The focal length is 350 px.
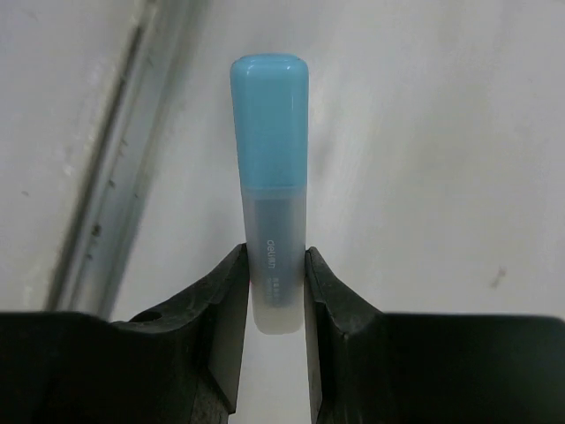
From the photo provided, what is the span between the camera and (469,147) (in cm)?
39.1

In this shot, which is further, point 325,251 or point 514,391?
point 325,251

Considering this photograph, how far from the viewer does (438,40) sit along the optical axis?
0.398 meters

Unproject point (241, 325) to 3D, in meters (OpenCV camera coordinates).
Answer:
(-0.017, 0.040, 0.119)

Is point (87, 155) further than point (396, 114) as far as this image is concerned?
No

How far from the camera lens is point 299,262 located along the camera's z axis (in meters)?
0.137

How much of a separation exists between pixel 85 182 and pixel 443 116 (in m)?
0.384

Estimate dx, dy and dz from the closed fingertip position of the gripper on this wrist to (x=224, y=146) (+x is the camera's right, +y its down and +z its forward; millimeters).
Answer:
(-61, -84, 205)

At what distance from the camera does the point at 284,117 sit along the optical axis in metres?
0.105

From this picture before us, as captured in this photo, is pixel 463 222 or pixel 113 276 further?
pixel 463 222

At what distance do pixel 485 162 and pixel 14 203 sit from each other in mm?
488

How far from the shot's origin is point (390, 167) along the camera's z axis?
1.235 ft

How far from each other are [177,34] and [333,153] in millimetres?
205

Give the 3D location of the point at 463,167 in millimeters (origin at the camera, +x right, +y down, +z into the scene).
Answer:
(196, -47, 389)

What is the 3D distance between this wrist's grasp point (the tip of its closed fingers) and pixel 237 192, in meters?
0.212

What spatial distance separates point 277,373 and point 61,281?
0.226 metres

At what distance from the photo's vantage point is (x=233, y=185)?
35.2 cm

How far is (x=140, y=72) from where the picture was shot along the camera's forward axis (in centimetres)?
35.4

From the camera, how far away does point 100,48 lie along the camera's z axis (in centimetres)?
34.0

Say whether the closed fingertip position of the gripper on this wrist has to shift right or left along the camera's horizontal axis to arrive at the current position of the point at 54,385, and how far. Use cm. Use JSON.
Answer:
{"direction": "left", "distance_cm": 1.6}

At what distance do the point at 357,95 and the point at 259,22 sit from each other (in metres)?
0.131

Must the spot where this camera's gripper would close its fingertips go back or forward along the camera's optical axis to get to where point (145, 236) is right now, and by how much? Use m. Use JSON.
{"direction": "forward", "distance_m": 0.188}

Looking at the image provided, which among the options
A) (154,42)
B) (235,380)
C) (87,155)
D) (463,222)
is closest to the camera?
(235,380)

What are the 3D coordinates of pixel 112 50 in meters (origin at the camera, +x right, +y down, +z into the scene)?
(-0.177, -0.158, 0.341)

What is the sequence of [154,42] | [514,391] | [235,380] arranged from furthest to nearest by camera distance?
[154,42], [235,380], [514,391]

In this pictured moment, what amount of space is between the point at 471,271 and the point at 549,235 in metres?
0.108

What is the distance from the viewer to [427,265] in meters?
0.373
